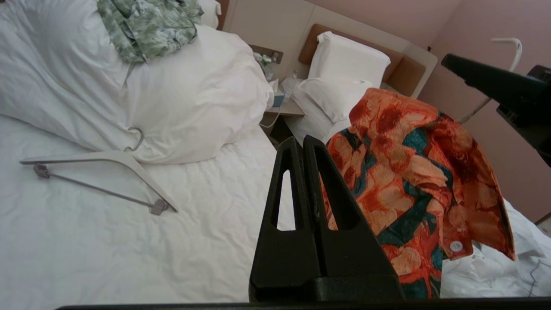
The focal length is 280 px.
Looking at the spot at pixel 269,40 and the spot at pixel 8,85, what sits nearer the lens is the spot at pixel 8,85.
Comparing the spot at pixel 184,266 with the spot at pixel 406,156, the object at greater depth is the spot at pixel 184,266.
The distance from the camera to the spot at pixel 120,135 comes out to 90.2 cm.
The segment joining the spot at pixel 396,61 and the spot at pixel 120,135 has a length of 264.2 cm.
